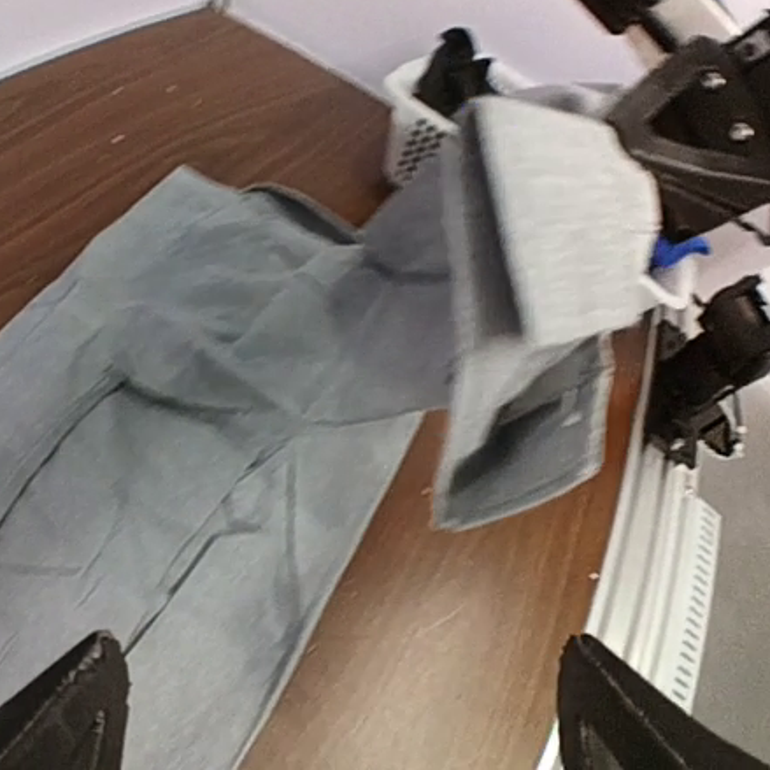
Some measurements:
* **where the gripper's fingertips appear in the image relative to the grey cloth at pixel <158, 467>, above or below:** below
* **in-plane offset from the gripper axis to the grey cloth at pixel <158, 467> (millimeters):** left by 104 / down by 99
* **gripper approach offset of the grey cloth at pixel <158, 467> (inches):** 8.2
